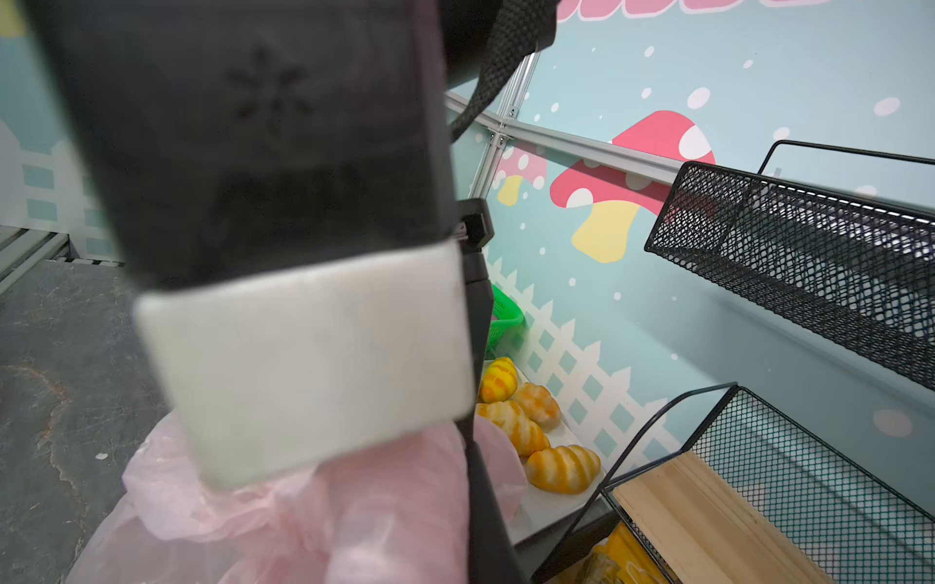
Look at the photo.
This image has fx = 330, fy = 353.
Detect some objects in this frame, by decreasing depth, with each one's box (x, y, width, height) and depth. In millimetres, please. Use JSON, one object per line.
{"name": "yellow bread roll", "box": [510, 383, 51, 49], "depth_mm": 527}
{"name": "yellow bread roll", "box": [476, 402, 74, 54], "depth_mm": 467}
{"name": "yellow bread roll", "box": [525, 445, 76, 49], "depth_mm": 445}
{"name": "white tray", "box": [506, 370, 98, 175], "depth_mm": 410}
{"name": "wooden board", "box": [614, 452, 219, 132], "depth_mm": 257}

